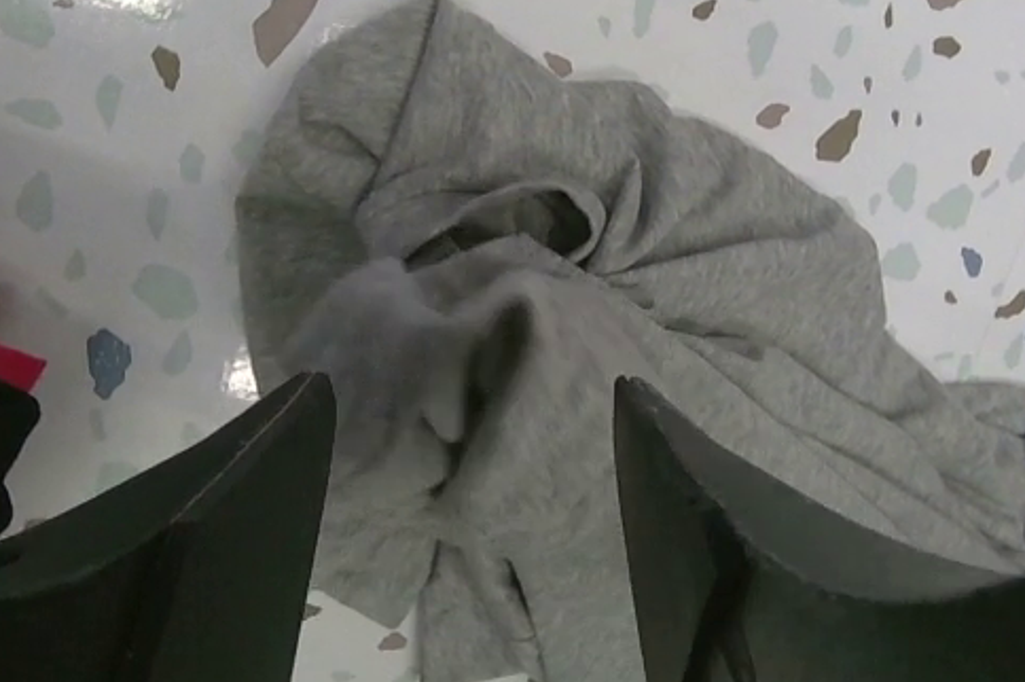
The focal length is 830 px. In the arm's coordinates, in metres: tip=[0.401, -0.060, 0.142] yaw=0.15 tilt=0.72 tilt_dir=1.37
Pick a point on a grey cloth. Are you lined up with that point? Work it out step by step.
Grey cloth: pixel (481, 238)
Going straight down, the gripper lands at: (384, 280)
Gap right in the image ≈ 0.034 m
Gap up in the image ≈ 0.009 m
Image right, in the arm's axes = (cos(yaw), sin(yaw)) = (cos(0.15), sin(0.15)) = (0.989, 0.149)
Image up, in the arm's axes = (-sin(yaw), cos(yaw)) = (-0.149, 0.989)
Move = gap right · image right + gap up · image up = 0.034 · (0.989, 0.149) + 0.009 · (-0.149, 0.989) = (0.032, 0.014) m
Target = tip + move = (0.401, -0.060) + (0.032, 0.014) = (0.433, -0.046) m
Length of the move = √(0.032² + 0.014²) = 0.035 m
Lined up (within 0.02 m)? 0.035 ≥ 0.02, so no
